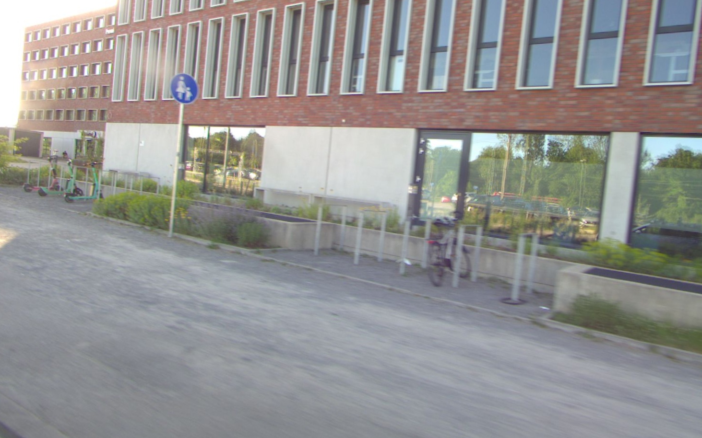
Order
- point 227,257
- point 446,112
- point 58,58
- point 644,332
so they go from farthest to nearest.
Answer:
point 58,58
point 446,112
point 227,257
point 644,332

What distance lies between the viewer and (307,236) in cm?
995

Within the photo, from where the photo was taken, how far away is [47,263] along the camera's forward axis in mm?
6582

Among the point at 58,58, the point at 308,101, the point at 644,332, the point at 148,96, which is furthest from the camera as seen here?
the point at 58,58

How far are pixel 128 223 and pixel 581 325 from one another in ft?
30.5

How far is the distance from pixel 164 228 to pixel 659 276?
9404mm

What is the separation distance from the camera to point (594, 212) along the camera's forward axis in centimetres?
1045

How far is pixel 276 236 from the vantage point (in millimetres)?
9867

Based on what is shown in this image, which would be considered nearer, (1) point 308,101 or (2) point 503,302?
(2) point 503,302

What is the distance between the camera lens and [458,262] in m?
8.95

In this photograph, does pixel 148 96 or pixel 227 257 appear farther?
pixel 148 96

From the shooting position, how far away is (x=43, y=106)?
73994mm

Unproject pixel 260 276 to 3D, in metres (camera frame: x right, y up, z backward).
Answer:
(-1.33, -0.82, -7.02)

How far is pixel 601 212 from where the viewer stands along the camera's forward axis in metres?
10.3

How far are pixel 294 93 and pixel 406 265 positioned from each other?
9.08 metres

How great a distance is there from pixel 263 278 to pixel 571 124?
25.6ft

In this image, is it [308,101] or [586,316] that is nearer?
[586,316]

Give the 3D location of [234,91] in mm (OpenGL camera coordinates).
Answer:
(-4305, 4584, -17721)

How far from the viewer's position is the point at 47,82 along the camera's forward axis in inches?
2894

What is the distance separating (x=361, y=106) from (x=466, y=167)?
3784 mm

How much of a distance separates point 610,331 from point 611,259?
2517 millimetres

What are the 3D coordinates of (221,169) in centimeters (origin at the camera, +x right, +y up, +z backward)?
(-588, 219, -2183)

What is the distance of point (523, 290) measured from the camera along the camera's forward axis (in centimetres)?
799
